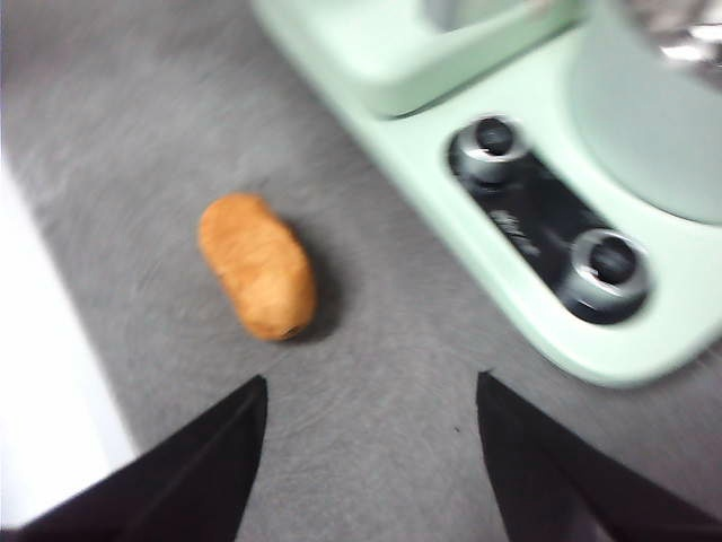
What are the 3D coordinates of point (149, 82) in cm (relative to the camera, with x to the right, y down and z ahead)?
(-16.8, -14.2, 39.0)

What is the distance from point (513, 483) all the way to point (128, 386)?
0.851 feet

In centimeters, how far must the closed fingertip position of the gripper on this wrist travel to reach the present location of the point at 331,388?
17.3

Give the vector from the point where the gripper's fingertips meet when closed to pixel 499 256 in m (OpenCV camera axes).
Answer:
(0.065, -0.036, 0.138)

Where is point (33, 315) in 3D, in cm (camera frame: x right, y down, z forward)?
(-20.7, 2.8, 31.4)

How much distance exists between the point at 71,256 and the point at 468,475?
0.278 meters

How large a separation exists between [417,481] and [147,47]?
0.377 m

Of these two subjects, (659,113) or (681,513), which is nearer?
(681,513)

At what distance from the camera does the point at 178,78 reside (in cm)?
39.1

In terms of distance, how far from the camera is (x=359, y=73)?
281mm

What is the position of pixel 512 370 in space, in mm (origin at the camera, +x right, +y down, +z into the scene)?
(81, 58, 291)

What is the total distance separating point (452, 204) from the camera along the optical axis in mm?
274

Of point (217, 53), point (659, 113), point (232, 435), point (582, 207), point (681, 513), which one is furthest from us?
point (217, 53)

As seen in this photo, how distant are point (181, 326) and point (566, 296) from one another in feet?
0.720

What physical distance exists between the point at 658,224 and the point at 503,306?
3.58 inches

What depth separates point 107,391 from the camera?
0.962 ft

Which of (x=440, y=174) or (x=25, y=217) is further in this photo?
(x=25, y=217)

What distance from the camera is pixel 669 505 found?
7.0 cm

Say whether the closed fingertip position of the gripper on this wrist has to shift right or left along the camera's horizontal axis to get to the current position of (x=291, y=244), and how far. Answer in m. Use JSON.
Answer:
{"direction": "left", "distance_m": 0.044}

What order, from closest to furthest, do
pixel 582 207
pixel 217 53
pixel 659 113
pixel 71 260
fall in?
1. pixel 659 113
2. pixel 582 207
3. pixel 71 260
4. pixel 217 53

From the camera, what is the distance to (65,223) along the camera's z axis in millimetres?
341

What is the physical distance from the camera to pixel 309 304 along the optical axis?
284mm

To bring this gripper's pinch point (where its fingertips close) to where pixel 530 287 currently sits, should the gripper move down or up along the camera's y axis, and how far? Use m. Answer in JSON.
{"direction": "up", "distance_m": 0.021}

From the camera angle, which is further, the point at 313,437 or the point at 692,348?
the point at 313,437

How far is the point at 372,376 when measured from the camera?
11.51 inches

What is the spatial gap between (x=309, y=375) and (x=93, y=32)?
34.0 cm

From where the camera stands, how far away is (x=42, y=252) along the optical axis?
33.2 centimetres
